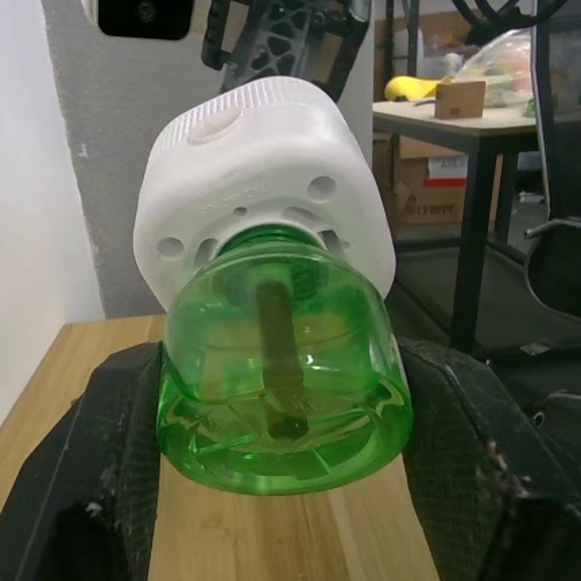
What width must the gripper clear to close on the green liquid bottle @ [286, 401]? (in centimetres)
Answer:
Probably around 3.9 centimetres.
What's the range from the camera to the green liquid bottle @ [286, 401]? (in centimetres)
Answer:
Its depth is about 8.3 centimetres.
